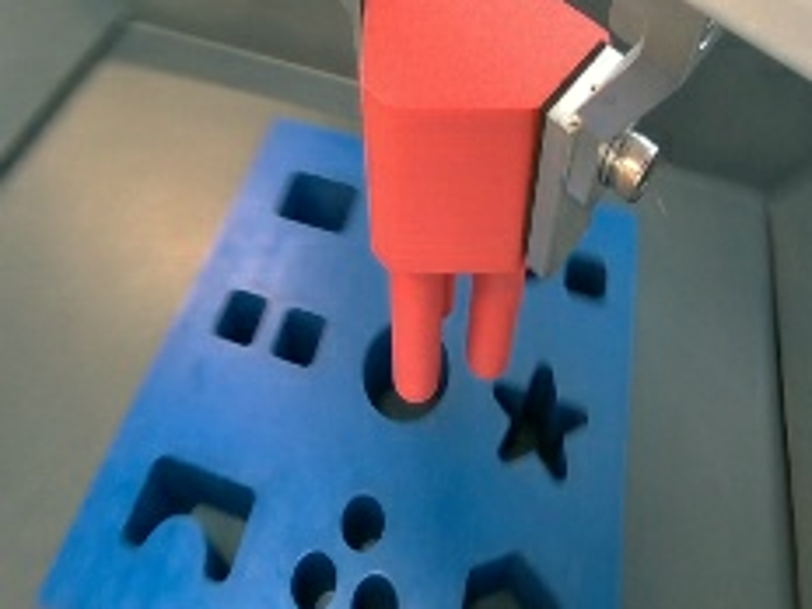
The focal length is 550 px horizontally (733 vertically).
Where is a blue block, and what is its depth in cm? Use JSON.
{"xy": [267, 526], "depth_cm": 23.2}
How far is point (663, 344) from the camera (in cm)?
33.4
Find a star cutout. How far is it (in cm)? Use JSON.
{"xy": [540, 425], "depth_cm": 29.4}
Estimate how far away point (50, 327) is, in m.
0.332
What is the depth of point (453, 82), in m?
0.112
